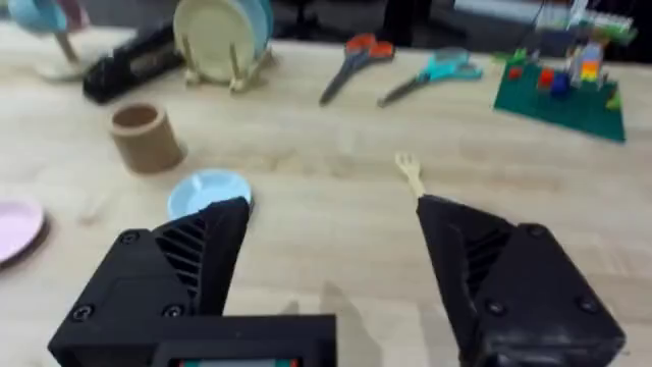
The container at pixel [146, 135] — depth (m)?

0.368 metres

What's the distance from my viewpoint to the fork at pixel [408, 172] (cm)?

41.1 centimetres

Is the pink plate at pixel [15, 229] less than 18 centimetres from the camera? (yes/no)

no

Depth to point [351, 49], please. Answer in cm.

59.1 centimetres

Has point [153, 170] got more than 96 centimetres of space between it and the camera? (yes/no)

no

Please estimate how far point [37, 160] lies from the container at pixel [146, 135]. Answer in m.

0.146 metres

